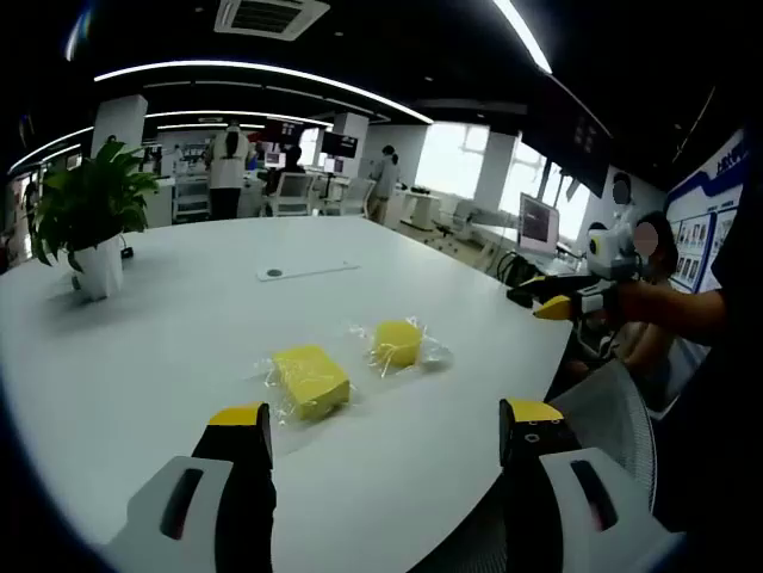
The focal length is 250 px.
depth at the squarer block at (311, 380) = 0.271 meters
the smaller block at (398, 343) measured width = 0.075 meters
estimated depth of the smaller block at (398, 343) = 0.375 meters
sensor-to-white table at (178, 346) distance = 0.284 meters
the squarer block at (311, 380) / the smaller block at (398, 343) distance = 0.150 meters
